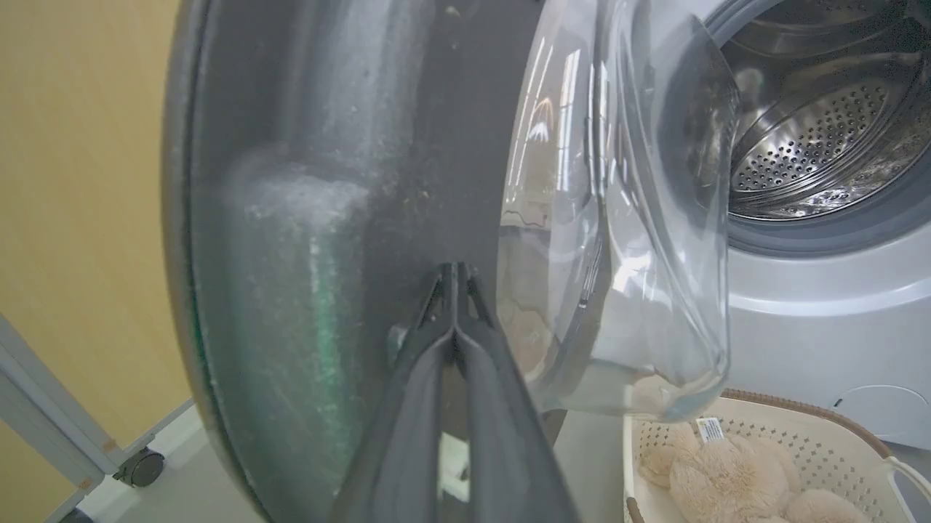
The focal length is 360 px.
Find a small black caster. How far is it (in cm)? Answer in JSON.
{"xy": [140, 467], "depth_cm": 60.2}
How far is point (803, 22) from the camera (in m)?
0.35
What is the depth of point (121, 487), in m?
0.62
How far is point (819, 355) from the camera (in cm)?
46.8
